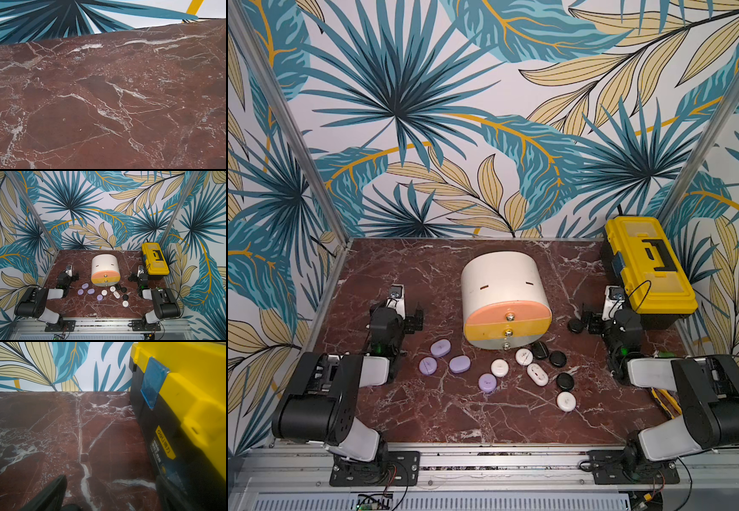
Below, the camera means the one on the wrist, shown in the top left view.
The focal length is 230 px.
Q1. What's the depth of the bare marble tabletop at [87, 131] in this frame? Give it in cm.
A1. 25.3 centimeters.

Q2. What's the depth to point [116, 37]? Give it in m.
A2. 0.406 meters.

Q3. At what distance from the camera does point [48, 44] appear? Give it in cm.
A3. 39.3 centimeters.

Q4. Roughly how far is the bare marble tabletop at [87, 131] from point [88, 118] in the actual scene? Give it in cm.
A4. 1.8 centimeters.

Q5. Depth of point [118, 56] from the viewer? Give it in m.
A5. 0.363 meters.

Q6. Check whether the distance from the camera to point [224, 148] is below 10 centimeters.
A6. No.

